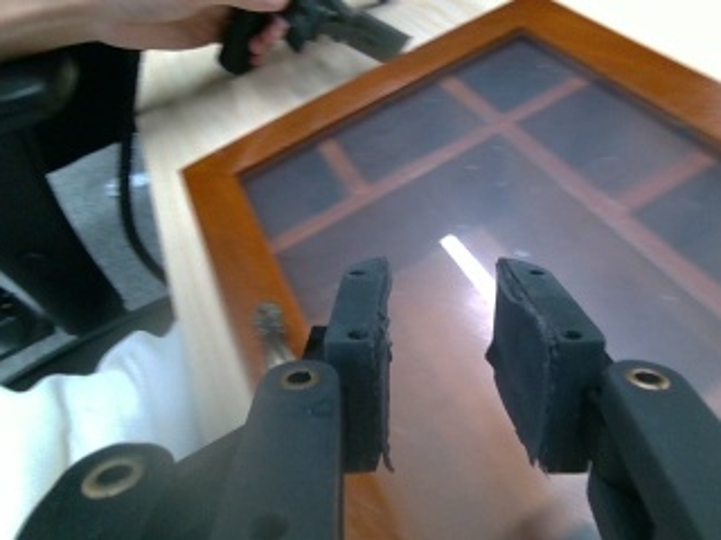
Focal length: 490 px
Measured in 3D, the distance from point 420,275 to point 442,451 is 76 millimetres.
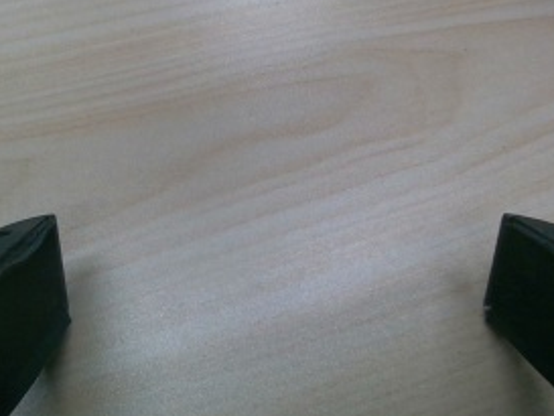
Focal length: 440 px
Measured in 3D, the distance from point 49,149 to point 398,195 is 102 millimetres.
